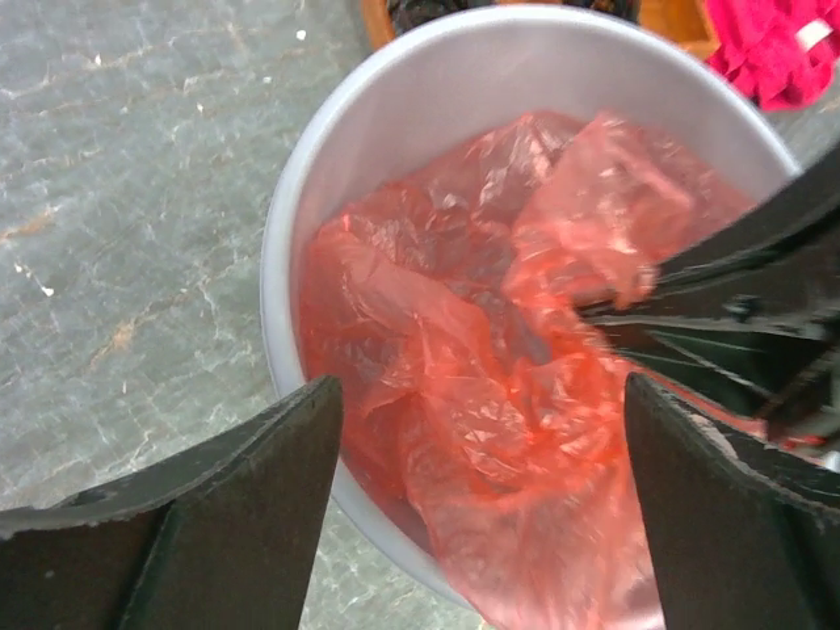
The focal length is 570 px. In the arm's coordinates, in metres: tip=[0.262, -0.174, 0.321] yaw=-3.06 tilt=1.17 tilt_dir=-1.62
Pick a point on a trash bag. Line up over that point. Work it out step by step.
Trash bag: at (481, 393)
Spot straight below the gripper: (442, 406)
Error right in the image: about 0.013 m
Error up in the image: about 0.004 m
Image right, in the arm's axes = (cos(yaw), sin(yaw)) = (cos(-3.06), sin(-3.06)) = (-0.997, -0.082)
Image up, in the arm's axes = (-sin(yaw), cos(yaw)) = (0.082, -0.997)
Move = error right * image right + error up * image up = 0.013 * (-0.997, -0.082) + 0.004 * (0.082, -0.997) = (-0.013, -0.005) m
New position = tip + move = (0.262, -0.174) + (-0.013, -0.005) = (0.249, -0.179) m
Length of the move = sqrt((-0.013)^2 + (-0.005)^2) = 0.014 m
Lined up to begin with (within 0.02 m)? 0.014 < 0.02, so yes
